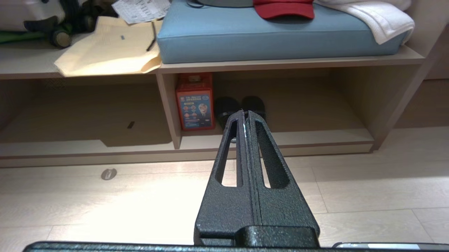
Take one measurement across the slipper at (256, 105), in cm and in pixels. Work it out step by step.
Real size ≈ 12.2 cm
Endpoints: (242, 99), (265, 110)
Apparent size = sqrt((265 - 242)^2 + (110 - 99)^2) = 25 px
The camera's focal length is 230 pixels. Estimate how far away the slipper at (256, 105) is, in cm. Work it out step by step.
Depth = focal length * real size / apparent size = 230 * 12.2 / 25 = 112.2 cm
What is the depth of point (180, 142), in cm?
90.1
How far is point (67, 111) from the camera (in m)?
1.085
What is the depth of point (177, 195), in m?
0.831
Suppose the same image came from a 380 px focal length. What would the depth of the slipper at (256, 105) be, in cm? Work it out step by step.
Depth = focal length * real size / apparent size = 380 * 12.2 / 25 = 185.4 cm
